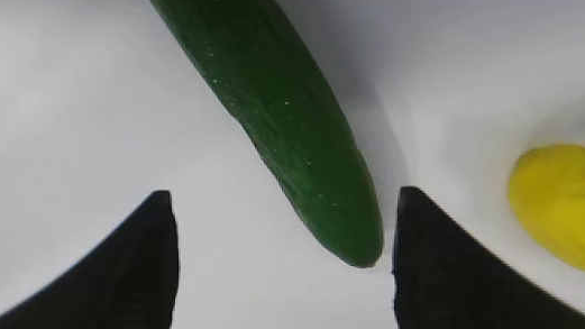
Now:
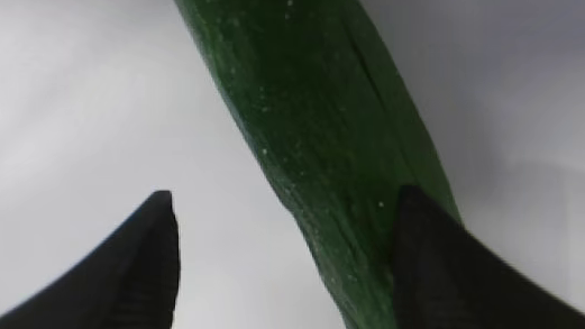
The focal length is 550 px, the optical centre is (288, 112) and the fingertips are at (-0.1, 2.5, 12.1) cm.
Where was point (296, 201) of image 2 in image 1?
[237, 109]
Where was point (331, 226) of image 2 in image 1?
[259, 119]
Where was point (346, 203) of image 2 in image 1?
[266, 104]
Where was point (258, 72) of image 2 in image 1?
[205, 34]
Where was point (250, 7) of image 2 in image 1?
out of view
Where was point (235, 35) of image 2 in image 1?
[188, 13]
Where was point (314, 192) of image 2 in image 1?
[247, 101]
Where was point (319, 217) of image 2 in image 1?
[251, 115]
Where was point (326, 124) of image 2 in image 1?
[249, 59]
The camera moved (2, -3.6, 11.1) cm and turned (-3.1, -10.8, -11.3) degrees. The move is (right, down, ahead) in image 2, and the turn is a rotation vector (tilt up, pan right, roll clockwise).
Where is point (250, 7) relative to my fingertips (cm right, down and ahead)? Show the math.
Same point in image 1: out of view, so can't triangulate
Estimated depth ≈ 11.7 cm
Right of the camera = (x - centre x) · depth / focal length = (250 - 288) · 11.7 / 550 = -0.8 cm
Down from the camera = (y - centre y) · depth / focal length = (7 - 112) · 11.7 / 550 = -2.2 cm
Offset = (right, down, depth) - fingertips = (-0.8, -2.2, 11.7) - (-0.1, 2.5, 12.1) = (-0.7, -4.7, -0.4) cm
Between the fingers? no
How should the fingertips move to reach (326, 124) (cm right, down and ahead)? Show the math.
Same point in image 1: (249, 59)
Lens distortion: small
Corrected for the turn = (249, 59) rotated by (3.1, 10.8, 11.3) degrees = (367, 32)
Shift in y = 32 - 124 = -92 px
Pixels from centre = 32 - 112 = -80 px
Depth = (focal length · move down - pixels from centre · move ahead) / shift = (550 · (-3.6) - (-80) · 11.1) / (-92) = (-1980 - (-888)) / (-92) = -1092 / (-92) = 11.9 cm
Right of the camera = (x - centre x) · depth / focal length = (326 - 288) · 11.9 / 550 = 0.8 cm
Down from the camera = (y - centre y) · depth / focal length = (124 - 112) · 11.9 / 550 = 0.3 cm
Offset = (right, down, depth) - fingertips = (0.8, 0.3, 11.9) - (-0.1, 2.5, 12.1) = (0.9, -2.2, -0.2) cm
Between the fingers? no
